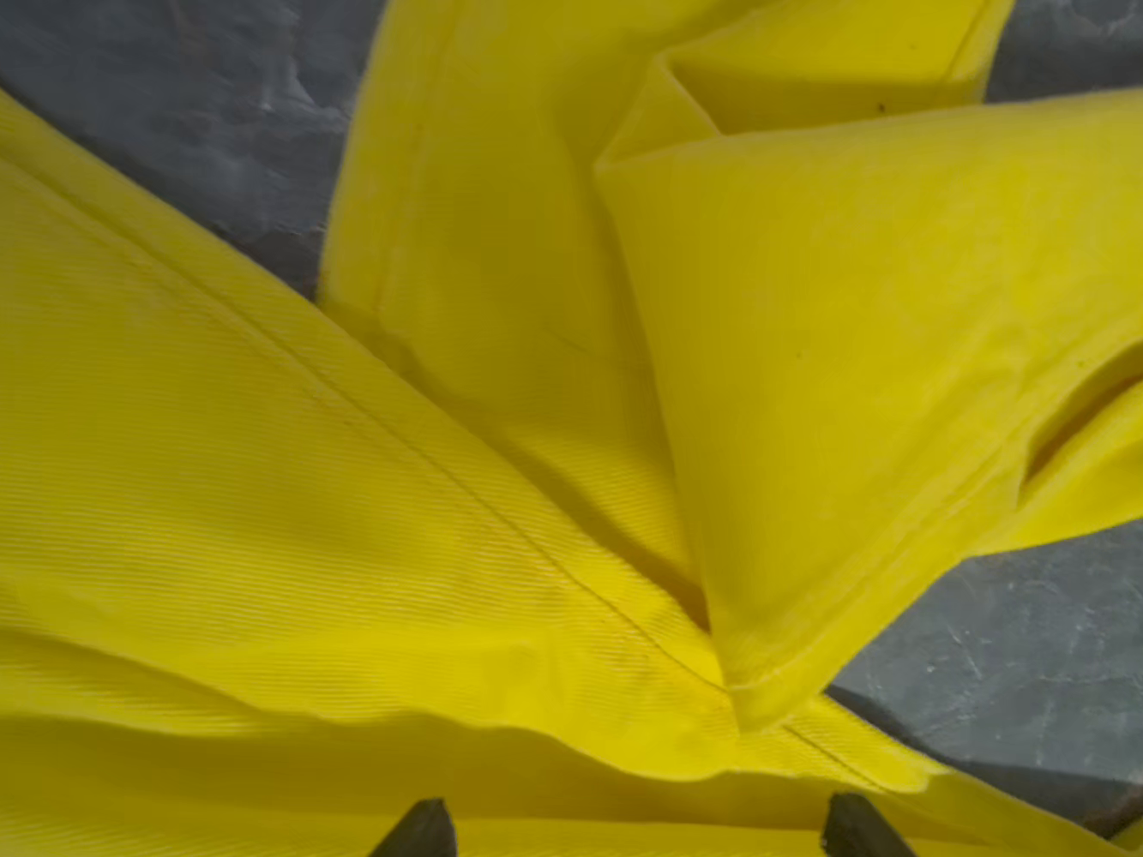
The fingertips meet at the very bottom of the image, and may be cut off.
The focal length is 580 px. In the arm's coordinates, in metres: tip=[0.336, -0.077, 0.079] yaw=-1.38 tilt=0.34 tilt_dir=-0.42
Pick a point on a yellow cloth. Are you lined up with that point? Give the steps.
Yellow cloth: pixel (580, 480)
Going straight down, the gripper lands at: (581, 668)
Offset right in the picture ≈ 0.001 m
Offset up in the picture ≈ 0.047 m
Picture right, in the arm's axes = (cos(yaw), sin(yaw)) = (cos(-1.38), sin(-1.38)) = (0.190, -0.982)
Picture up, in the arm's axes = (-sin(yaw), cos(yaw)) = (0.982, 0.190)
Move = offset right × picture right + offset up × picture up = 0.001 × (0.190, -0.982) + 0.047 × (0.982, 0.190) = (0.046, 0.008) m
New position = tip + move = (0.336, -0.077) + (0.046, 0.008) = (0.382, -0.069) m
Distance to move = √(0.046² + 0.008²) = 0.047 m
Lined up (within 0.02 m)? 0.047 ≥ 0.02, so no
